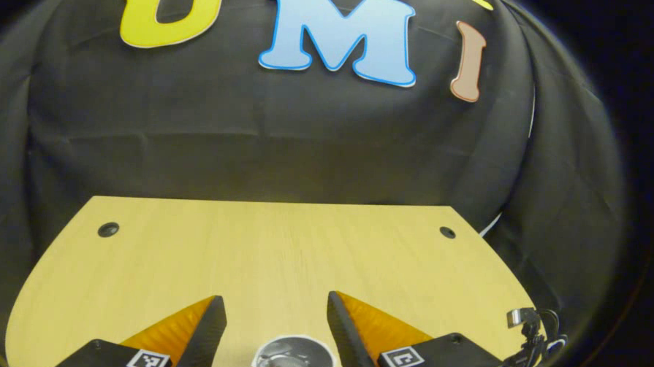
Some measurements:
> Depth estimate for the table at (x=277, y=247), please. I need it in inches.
17.9 in
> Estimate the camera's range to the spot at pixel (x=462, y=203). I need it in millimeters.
856 mm
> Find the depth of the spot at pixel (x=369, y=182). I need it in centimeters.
70.9 cm
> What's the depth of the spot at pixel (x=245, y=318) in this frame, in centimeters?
28.1 cm
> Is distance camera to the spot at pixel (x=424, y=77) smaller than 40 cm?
no
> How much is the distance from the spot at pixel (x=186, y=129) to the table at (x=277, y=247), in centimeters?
41.7 cm
